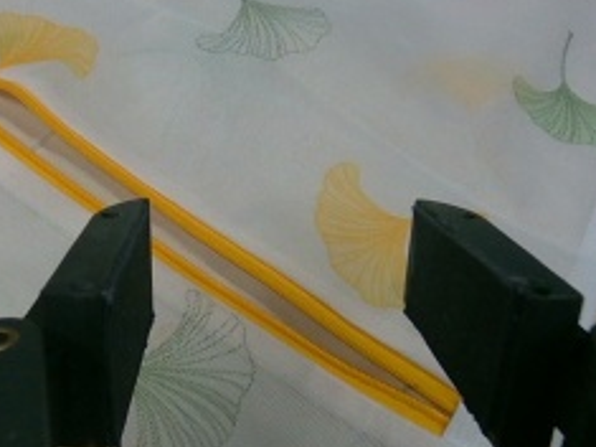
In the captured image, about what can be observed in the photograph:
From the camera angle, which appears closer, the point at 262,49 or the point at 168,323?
the point at 168,323

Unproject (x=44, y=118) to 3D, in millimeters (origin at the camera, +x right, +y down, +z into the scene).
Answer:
(-86, -36, 176)

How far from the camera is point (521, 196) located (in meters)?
0.201

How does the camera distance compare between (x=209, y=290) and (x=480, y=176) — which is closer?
(x=209, y=290)

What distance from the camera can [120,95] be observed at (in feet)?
0.610

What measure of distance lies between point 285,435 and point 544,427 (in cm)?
7.9

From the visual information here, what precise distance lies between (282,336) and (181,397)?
32mm

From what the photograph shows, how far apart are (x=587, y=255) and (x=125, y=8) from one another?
189 millimetres

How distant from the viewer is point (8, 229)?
0.155m

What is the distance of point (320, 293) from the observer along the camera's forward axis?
164 mm

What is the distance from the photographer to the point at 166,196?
6.71 inches

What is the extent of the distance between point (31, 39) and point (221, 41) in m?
0.071

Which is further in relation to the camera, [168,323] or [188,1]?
[188,1]

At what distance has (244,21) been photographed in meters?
0.215

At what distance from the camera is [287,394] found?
0.489ft

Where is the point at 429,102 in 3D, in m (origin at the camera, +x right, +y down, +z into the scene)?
(0.049, -0.045, 0.213)

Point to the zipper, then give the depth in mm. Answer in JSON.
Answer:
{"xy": [11, 102], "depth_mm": 176}

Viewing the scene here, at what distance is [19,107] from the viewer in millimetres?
176
